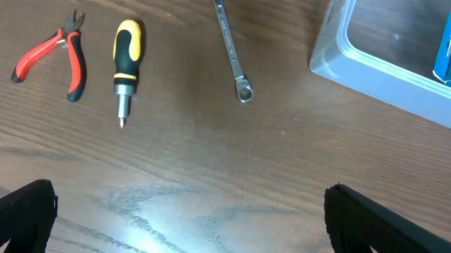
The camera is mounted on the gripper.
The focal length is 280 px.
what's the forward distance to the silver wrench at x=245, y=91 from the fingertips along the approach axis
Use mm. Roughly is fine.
Looking down the gripper's axis, the fingertips are behind the silver wrench at x=245, y=91 by 221 mm.

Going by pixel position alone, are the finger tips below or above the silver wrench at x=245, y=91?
The finger tips appear below the silver wrench at x=245, y=91 in the picture.

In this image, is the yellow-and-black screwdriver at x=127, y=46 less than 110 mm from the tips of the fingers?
no

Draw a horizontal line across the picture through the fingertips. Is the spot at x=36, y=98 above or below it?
In the picture, the spot at x=36, y=98 is above the fingertips.

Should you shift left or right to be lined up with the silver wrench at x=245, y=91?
The silver wrench at x=245, y=91 lies to the gripper's right.

